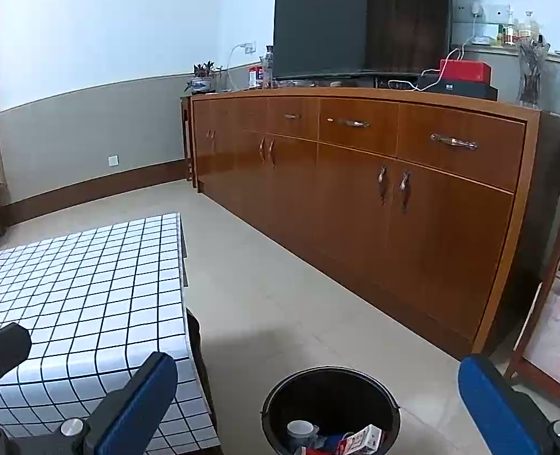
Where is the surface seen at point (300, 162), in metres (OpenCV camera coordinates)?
(0.080, -0.270, 1.383)

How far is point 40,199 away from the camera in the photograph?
2.397m

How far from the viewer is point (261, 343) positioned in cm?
104.4

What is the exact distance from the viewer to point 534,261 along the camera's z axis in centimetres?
85.7

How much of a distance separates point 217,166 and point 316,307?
4.437ft

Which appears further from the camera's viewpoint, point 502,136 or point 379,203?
point 379,203

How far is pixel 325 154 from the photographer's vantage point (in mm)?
1235

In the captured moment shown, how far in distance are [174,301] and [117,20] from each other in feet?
9.425

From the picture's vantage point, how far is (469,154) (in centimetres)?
73.7

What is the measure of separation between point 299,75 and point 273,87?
0.326 m

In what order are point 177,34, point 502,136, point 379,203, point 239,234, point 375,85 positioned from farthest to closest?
1. point 177,34
2. point 239,234
3. point 375,85
4. point 379,203
5. point 502,136

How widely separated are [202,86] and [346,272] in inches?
83.58

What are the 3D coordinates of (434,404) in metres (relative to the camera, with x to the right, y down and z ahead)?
(0.414, 0.480, 0.756)

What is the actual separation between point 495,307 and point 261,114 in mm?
1304

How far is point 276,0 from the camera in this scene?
1713 mm

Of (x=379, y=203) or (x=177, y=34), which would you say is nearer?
(x=379, y=203)

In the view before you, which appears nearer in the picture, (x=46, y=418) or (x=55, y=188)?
(x=46, y=418)

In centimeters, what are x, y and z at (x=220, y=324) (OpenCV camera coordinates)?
(-21.2, 33.8, 114.0)

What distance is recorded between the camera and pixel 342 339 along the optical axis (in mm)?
1042

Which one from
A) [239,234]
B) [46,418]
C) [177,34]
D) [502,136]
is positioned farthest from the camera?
[177,34]

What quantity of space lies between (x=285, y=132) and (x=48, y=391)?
51.14 inches

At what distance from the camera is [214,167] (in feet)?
7.363

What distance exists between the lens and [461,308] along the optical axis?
0.850m
